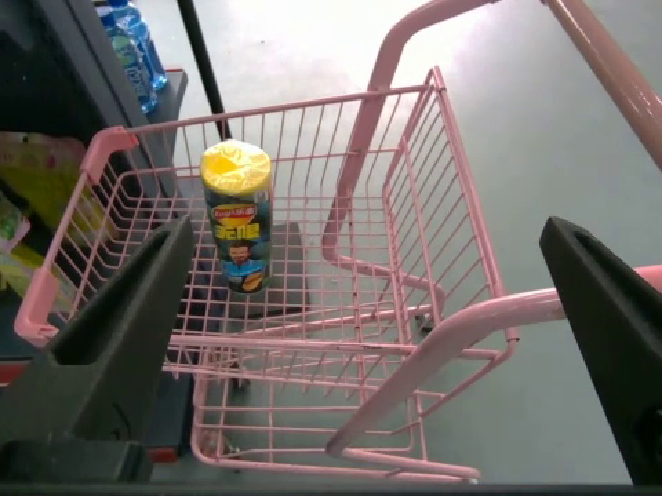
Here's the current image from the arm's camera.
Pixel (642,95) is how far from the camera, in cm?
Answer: Close to 31 cm.
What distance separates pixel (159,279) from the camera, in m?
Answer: It's 0.10 m away.
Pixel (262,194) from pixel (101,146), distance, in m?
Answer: About 0.27 m, straight-line.
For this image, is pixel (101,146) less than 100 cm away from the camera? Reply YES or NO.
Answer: YES.
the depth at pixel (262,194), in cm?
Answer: Pixel (262,194) sits about 44 cm away.
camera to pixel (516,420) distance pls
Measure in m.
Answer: Roughly 1.05 m.
